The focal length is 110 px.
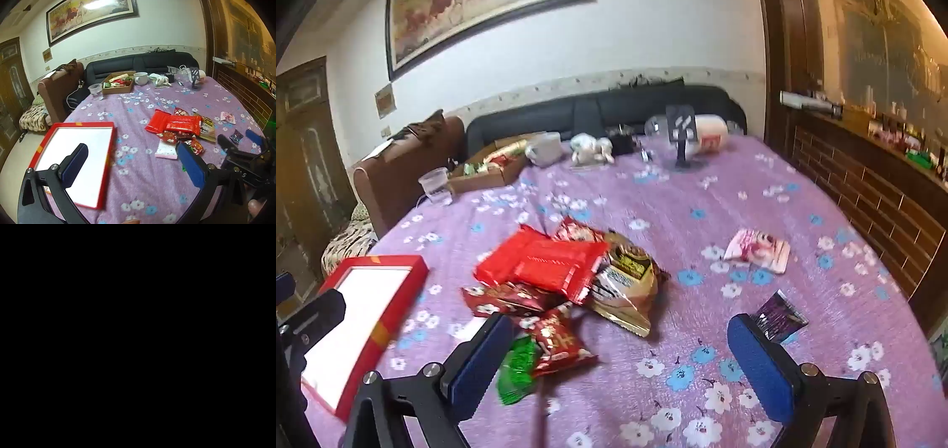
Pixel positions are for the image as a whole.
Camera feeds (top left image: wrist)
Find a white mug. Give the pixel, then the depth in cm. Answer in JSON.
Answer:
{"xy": [140, 77], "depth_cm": 59.0}

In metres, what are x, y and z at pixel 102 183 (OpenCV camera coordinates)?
(-0.063, 0.146, 0.181)

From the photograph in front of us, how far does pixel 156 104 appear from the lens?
1.398 ft

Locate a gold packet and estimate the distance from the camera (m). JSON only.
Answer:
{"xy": [208, 127], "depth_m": 0.245}

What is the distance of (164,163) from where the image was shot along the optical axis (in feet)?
0.74

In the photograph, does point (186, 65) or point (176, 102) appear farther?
point (186, 65)

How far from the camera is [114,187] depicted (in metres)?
0.19

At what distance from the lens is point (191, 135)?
0.822 ft

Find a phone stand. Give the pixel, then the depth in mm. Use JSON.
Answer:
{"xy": [195, 76], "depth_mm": 491}

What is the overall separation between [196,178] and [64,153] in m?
0.34

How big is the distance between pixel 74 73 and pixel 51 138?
143.7 cm

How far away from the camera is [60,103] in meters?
1.21

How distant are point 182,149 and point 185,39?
196.3 centimetres

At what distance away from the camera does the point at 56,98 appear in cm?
112.0

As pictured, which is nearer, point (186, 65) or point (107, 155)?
point (107, 155)

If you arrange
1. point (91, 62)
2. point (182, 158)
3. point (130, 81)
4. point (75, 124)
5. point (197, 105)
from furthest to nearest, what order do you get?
point (91, 62) → point (130, 81) → point (197, 105) → point (75, 124) → point (182, 158)

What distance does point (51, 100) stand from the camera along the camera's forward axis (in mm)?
1036

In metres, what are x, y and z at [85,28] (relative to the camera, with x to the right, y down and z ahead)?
(-0.830, -1.492, 1.294)

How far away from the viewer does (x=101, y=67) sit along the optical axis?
4.957 feet

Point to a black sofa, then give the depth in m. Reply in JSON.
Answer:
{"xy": [141, 63], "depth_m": 1.432}

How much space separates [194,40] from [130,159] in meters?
2.03

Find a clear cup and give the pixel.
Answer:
(96, 89)

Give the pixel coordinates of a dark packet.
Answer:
(235, 136)
